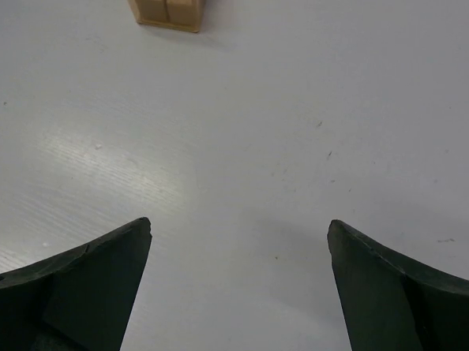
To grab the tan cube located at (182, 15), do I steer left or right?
left
